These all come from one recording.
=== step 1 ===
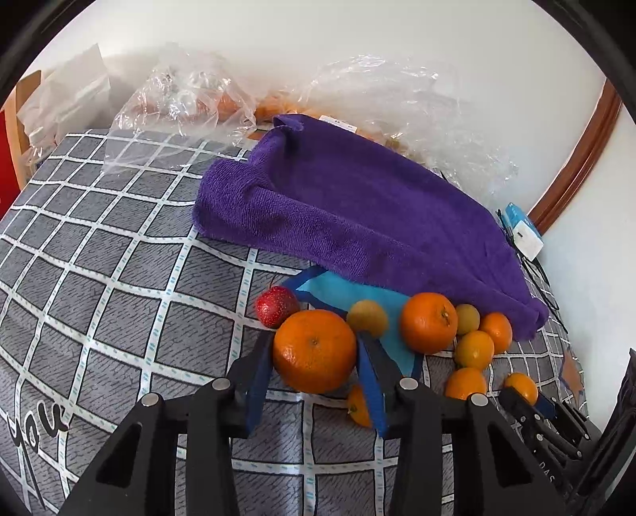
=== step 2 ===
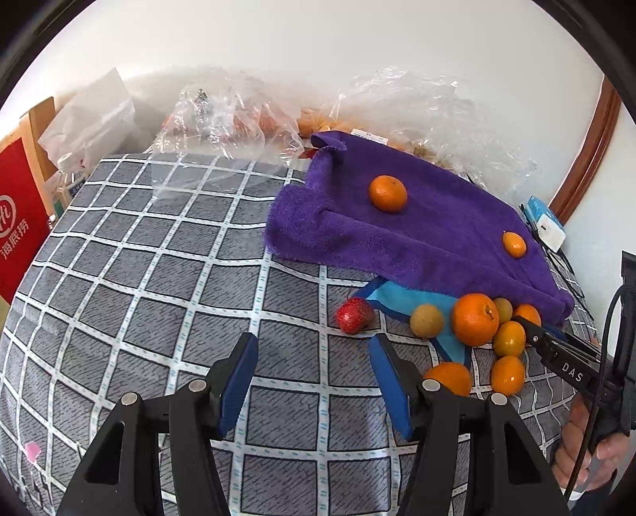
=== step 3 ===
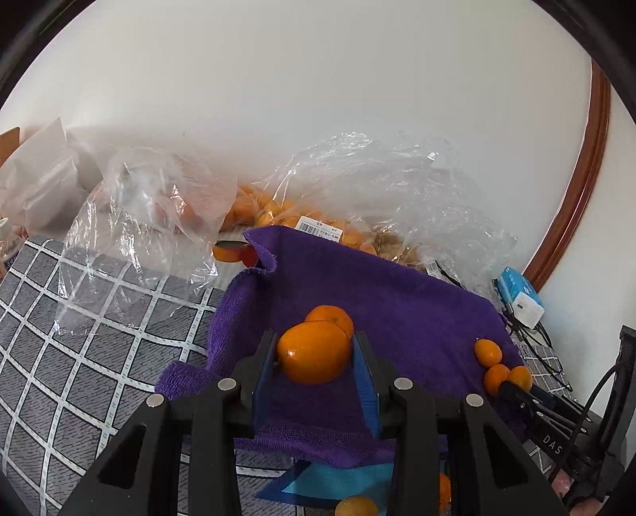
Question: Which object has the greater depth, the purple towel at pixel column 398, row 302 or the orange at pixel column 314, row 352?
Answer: purple towel

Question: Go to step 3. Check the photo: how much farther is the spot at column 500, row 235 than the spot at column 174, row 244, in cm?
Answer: 12

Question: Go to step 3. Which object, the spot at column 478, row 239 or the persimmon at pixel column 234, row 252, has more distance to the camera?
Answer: spot at column 478, row 239

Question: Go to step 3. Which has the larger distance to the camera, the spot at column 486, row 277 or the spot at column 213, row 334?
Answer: spot at column 486, row 277

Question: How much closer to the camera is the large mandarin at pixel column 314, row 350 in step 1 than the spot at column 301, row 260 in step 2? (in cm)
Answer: 8

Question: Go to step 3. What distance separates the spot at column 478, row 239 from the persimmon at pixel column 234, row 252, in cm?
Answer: 38

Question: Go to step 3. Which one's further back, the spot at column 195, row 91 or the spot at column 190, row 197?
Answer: spot at column 195, row 91

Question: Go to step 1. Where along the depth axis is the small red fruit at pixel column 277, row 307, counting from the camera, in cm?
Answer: 12

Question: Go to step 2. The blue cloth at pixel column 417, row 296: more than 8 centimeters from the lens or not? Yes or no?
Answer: yes

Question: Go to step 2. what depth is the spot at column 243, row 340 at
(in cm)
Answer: 10

